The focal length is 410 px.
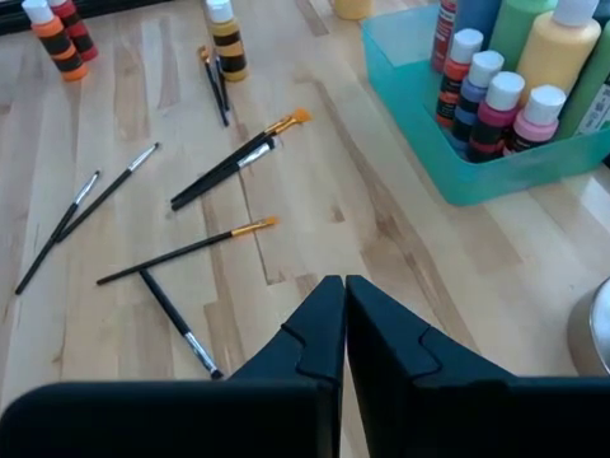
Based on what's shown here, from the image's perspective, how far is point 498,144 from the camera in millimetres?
379

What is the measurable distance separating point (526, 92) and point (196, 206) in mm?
324

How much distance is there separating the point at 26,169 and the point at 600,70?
22.61 inches

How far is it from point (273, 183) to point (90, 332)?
21.4 cm

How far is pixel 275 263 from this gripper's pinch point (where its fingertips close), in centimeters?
26.4

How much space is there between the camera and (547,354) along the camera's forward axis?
0.305m

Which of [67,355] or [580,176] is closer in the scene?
[67,355]

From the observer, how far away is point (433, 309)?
33.4 cm

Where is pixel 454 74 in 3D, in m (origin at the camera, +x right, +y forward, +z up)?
(0.149, 0.406, 0.154)

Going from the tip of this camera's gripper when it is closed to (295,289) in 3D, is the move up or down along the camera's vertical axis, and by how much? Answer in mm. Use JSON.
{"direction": "down", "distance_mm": 33}

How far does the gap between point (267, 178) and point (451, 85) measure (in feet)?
0.692

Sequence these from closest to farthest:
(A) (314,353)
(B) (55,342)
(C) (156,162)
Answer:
(A) (314,353)
(B) (55,342)
(C) (156,162)

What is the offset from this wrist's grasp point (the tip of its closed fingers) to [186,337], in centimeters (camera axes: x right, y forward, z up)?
(-10.7, 22.3, -6.9)

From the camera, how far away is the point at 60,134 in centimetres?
49.9

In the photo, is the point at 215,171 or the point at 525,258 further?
the point at 215,171

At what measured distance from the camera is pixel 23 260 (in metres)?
0.394

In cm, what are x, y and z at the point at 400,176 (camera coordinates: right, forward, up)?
(9.8, 42.0, 5.4)

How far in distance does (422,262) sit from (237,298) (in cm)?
16.4

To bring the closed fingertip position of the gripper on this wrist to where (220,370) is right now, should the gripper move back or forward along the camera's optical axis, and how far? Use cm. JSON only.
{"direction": "forward", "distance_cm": 20.9}

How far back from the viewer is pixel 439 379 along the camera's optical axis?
57 mm

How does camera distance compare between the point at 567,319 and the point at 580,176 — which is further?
the point at 580,176

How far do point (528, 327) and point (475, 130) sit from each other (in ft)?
0.600

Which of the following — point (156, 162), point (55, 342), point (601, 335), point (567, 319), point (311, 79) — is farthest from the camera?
point (311, 79)

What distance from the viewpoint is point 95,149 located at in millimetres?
478

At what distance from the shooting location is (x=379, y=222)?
1.273 ft

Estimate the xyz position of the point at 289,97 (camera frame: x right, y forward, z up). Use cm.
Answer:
(-1.9, 50.5, 16.2)

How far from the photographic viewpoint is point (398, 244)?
372mm
